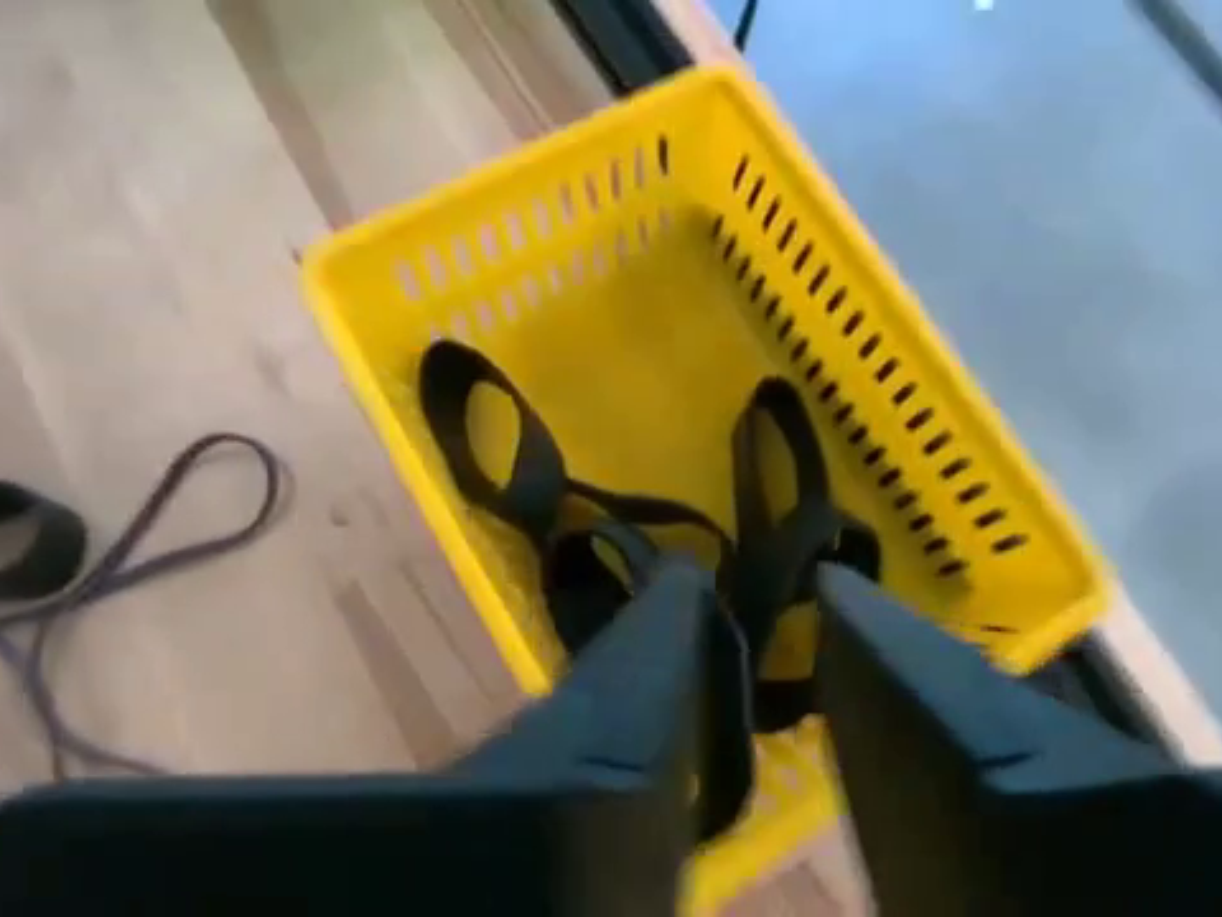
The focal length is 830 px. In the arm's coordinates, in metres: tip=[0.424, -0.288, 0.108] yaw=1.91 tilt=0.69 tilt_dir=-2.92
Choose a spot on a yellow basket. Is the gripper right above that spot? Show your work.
Yellow basket: at (655, 266)
Spot straight below the gripper: (688, 669)
Gap right in the image ~ -0.012 m
Gap up in the image ~ 0.111 m
Image right, in the arm's axes = (cos(yaw), sin(yaw)) = (cos(1.91), sin(1.91)) = (-0.333, 0.943)
Image up, in the arm's axes = (-sin(yaw), cos(yaw)) = (-0.943, -0.333)
Move = gap right * image right + gap up * image up = -0.012 * (-0.333, 0.943) + 0.111 * (-0.943, -0.333) = (-0.101, -0.048) m
Goal = tip + move = (0.424, -0.288) + (-0.101, -0.048) = (0.323, -0.336) m
Distance to move = sqrt((-0.101)**2 + (-0.048)**2) = 0.112 m
Lined up (within 0.02 m)? 0.112 >= 0.02, so no
